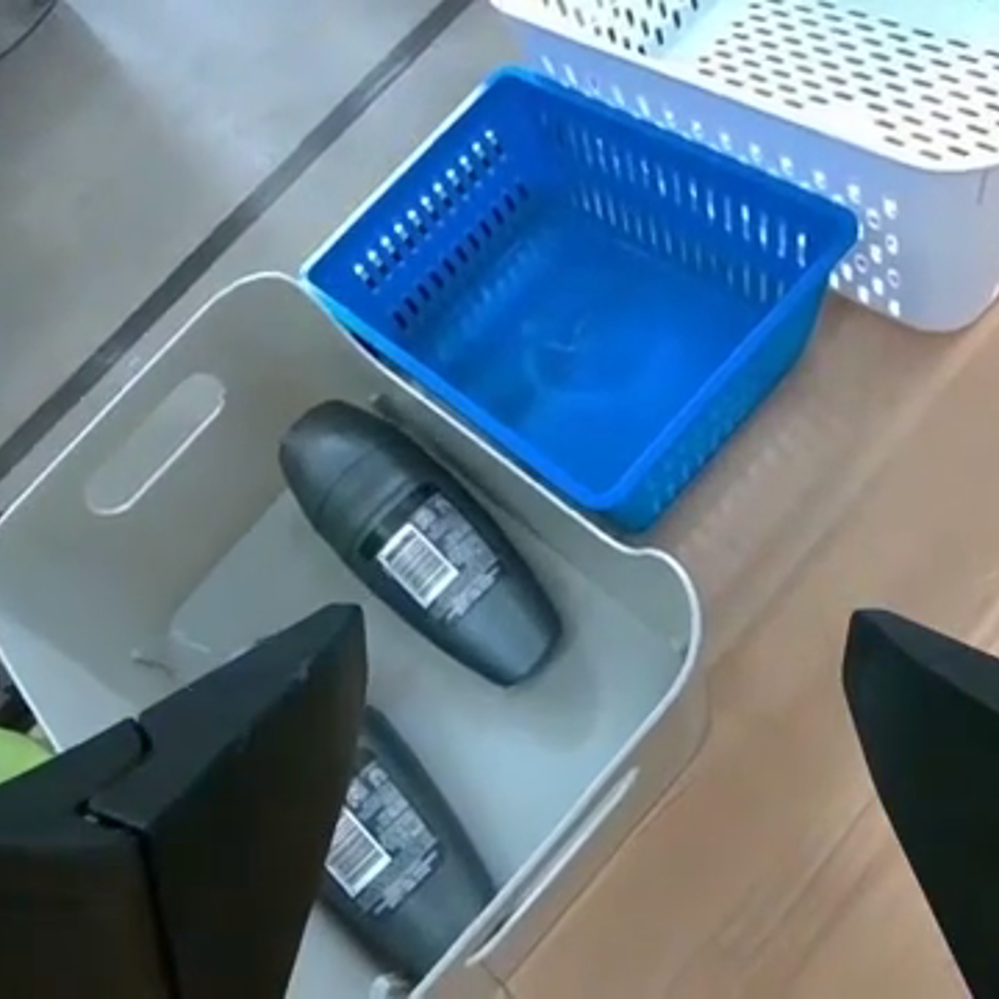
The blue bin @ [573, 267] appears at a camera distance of 34.5 centimetres.
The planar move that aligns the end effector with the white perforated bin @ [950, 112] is 14.0 centimetres to the right and 7.9 centimetres up.
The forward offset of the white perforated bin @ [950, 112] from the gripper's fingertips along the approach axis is 25.2 centimetres.
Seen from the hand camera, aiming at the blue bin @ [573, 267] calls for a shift up.
